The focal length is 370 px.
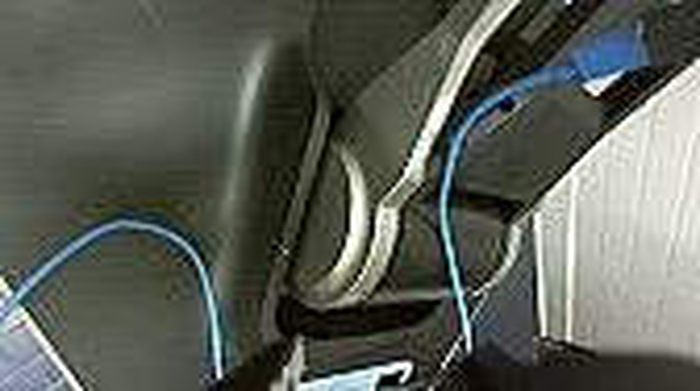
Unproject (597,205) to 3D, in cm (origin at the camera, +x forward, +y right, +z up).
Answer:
(104.1, 70.7, -0.1)

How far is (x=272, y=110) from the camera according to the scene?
0.823 feet

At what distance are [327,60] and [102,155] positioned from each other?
185 mm

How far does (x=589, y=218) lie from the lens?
3.542ft

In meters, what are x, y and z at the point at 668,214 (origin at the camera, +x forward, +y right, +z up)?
(0.908, 0.792, -0.021)

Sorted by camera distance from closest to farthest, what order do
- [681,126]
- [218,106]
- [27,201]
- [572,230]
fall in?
[27,201], [218,106], [681,126], [572,230]

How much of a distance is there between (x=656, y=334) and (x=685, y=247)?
376 millimetres

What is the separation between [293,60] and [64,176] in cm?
15.2

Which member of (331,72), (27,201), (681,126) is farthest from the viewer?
(681,126)

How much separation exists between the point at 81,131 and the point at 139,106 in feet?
0.107

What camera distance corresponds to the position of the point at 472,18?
0.666ft

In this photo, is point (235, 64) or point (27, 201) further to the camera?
point (235, 64)

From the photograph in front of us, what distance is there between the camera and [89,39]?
0.195 metres

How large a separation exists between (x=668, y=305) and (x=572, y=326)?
0.380 m

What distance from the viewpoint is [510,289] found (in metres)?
1.280

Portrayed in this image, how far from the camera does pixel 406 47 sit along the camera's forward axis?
37.2 centimetres

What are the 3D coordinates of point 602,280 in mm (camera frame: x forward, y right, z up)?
(1168, 808, -237)

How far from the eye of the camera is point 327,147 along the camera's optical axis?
0.246 m

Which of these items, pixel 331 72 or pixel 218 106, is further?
pixel 331 72

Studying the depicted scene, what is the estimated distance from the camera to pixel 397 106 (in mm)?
218

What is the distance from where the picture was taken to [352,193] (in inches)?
8.78

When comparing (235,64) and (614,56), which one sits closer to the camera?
(614,56)

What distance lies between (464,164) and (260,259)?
146 mm
